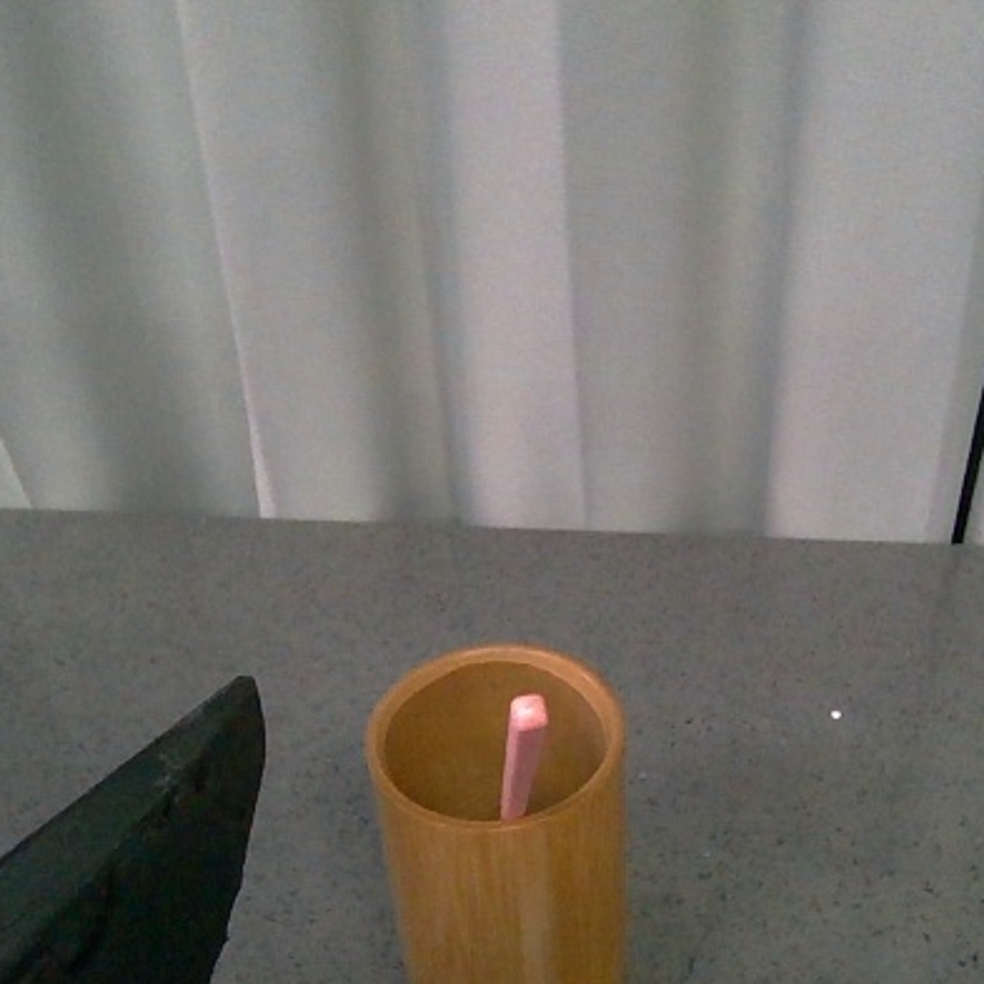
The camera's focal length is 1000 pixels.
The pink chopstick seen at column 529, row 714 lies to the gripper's left.
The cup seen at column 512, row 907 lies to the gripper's left.
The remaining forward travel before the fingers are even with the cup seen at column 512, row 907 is 11.5 cm.
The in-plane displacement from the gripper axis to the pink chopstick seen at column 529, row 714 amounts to 1.7 cm left and 7.8 cm down.
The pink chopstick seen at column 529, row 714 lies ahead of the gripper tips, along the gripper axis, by 8.2 cm.
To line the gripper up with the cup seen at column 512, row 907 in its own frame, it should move 2.6 cm left and 18.6 cm down.
